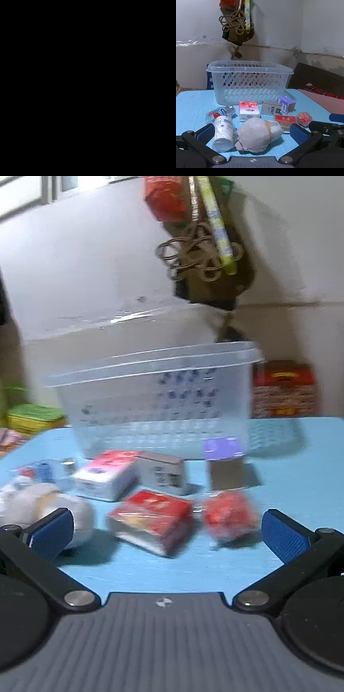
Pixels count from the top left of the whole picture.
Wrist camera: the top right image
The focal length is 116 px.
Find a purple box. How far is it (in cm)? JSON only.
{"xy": [286, 104], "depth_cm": 34.9}
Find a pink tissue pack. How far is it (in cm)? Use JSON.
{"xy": [249, 110], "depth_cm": 30.7}
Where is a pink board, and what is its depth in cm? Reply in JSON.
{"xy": [328, 101], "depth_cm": 81.5}
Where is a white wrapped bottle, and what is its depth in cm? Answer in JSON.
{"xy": [222, 132], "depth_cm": 20.2}
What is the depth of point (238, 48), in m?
1.109
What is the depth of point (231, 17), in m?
0.804
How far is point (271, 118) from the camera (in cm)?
32.7
